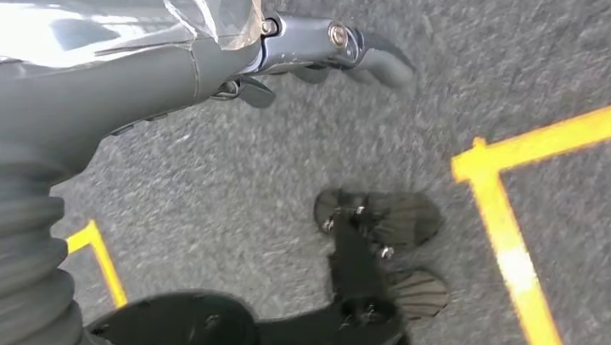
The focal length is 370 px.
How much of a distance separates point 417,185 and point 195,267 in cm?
17.5

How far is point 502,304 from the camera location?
181mm

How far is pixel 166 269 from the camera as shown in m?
0.29

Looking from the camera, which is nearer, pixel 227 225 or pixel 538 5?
pixel 538 5

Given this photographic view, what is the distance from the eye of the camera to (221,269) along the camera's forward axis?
0.26 meters

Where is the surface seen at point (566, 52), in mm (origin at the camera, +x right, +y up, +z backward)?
(109, 50, -146)

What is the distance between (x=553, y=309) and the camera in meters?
0.17

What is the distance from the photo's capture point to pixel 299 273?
0.767ft

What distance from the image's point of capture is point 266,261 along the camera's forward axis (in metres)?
0.24

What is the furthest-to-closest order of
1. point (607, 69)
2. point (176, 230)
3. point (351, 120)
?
point (176, 230) → point (351, 120) → point (607, 69)

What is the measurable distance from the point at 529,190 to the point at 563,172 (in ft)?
0.05

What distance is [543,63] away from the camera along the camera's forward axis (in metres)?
0.15

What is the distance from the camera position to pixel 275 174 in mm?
224

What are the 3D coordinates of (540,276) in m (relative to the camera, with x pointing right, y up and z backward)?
(0.113, -0.051, -0.170)

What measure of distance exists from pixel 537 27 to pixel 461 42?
31 millimetres

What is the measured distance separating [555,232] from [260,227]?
163 millimetres

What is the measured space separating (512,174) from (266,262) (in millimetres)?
156

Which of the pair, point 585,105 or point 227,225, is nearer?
point 585,105

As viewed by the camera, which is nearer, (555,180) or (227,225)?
(555,180)

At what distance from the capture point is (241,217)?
0.801ft

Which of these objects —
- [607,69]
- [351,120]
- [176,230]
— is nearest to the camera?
[607,69]

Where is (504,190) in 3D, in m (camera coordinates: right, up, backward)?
(0.095, -0.009, -0.169)

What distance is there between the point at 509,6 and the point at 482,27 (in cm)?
1.3
